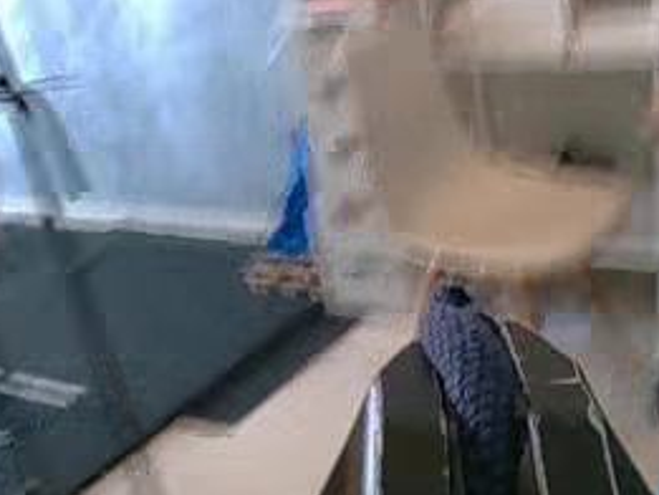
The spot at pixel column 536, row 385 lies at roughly 8.7cm from the camera.
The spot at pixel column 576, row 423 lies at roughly 8.3cm from the camera.
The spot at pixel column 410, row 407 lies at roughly 8.7cm from the camera.
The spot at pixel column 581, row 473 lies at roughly 7.8cm from the camera.
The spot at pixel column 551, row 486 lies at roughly 7.6cm from the camera.
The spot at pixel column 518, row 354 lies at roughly 9.2cm from the camera.
